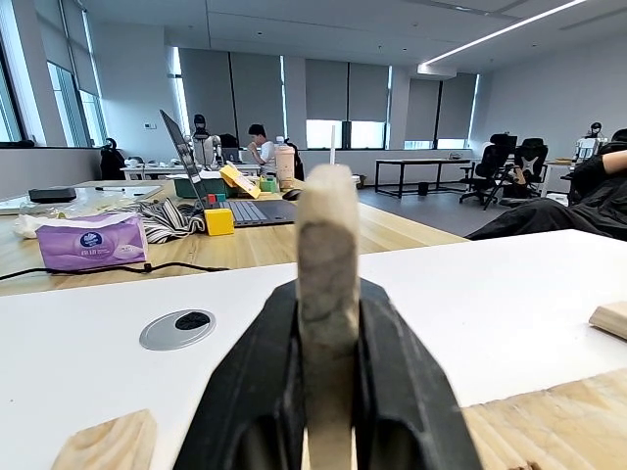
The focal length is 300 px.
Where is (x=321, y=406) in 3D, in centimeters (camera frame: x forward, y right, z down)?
(7.2, 0.0, 3.7)

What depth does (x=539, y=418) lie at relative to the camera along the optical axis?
12.7cm

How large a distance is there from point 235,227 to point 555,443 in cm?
50.1

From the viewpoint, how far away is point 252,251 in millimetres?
426

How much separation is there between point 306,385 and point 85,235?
1.285ft

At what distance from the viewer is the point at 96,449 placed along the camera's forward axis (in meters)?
0.118

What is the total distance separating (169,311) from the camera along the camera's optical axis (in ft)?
0.753

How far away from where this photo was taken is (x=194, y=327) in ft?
0.701

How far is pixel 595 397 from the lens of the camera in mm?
139

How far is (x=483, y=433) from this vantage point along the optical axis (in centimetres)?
12.0

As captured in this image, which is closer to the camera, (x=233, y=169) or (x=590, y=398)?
(x=590, y=398)

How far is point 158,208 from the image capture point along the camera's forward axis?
0.561m

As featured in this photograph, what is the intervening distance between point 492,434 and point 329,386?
9.4 centimetres

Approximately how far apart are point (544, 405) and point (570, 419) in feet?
0.034

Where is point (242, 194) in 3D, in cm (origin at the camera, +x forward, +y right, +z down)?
(80.4, -21.6, -16.9)

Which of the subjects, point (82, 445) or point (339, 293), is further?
point (82, 445)

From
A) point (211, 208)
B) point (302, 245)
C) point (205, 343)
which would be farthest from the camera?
point (211, 208)

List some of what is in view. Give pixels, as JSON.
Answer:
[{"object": "wooden stick", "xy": [328, 214]}]
